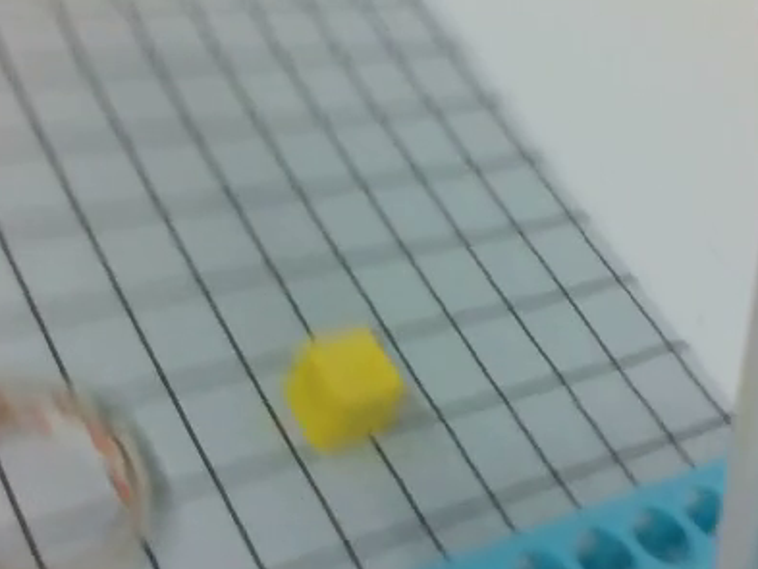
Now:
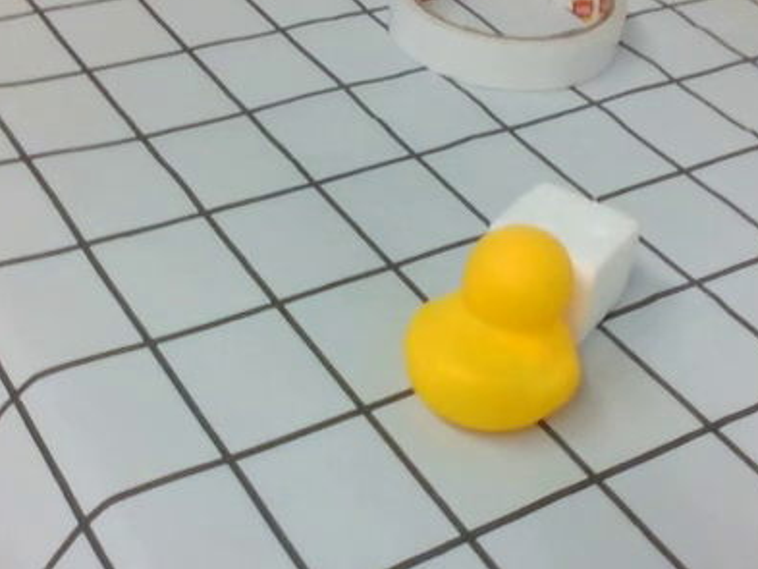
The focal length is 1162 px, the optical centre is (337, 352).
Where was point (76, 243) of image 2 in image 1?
out of view
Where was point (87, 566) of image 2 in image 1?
out of view
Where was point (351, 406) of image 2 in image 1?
out of view
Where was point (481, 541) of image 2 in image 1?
out of view
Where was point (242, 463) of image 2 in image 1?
out of view
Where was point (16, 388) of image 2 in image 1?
out of view
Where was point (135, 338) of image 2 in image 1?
out of view
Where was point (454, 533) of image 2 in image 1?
out of view
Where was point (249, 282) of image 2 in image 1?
out of view
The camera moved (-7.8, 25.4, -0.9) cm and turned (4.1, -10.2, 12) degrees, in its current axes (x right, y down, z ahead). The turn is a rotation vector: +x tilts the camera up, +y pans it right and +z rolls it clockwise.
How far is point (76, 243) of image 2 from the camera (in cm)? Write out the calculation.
Match in image 1: out of view, so can't triangulate
Depth by eye ≈ 33.8 cm
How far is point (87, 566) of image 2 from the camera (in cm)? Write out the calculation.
Match in image 1: out of view, so can't triangulate
Depth by eye ≈ 26.7 cm
